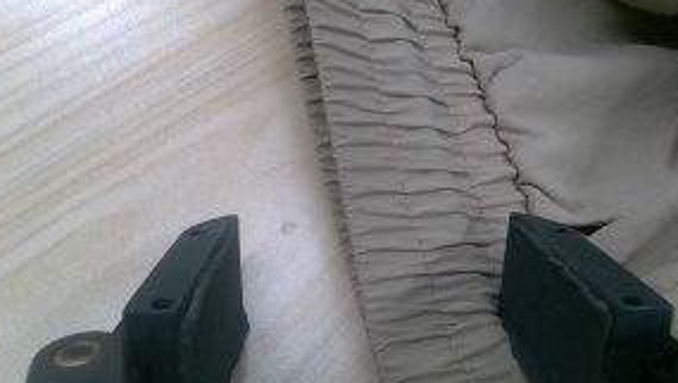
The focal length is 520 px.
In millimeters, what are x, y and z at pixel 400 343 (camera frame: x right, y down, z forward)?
(11, 28, 93)

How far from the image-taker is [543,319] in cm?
8.3

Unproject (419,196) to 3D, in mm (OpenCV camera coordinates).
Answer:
(17, 1, 110)

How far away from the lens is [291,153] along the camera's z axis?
12.8cm

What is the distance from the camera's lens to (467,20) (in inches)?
5.70

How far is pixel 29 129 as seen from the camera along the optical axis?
0.123m

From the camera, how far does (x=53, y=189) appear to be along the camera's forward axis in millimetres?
116

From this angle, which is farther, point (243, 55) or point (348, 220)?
point (243, 55)

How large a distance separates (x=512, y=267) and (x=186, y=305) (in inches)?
2.30

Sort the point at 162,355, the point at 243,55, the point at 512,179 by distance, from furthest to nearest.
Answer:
the point at 243,55 > the point at 512,179 > the point at 162,355

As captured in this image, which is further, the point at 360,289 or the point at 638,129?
the point at 638,129

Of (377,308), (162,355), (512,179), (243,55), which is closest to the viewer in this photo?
(162,355)

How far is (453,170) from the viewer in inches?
4.57

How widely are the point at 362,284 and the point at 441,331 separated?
0.017 m

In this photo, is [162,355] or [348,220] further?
[348,220]

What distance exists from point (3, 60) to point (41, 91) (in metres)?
0.015

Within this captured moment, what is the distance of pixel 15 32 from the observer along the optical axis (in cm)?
13.6

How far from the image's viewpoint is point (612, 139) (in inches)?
5.24

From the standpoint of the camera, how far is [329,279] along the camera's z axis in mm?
113

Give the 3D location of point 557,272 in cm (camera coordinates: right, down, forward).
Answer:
(3.4, 1.3, 8.0)

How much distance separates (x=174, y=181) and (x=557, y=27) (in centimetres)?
11.6

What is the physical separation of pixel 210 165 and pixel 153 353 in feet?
0.221

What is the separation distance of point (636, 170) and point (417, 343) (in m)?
0.076
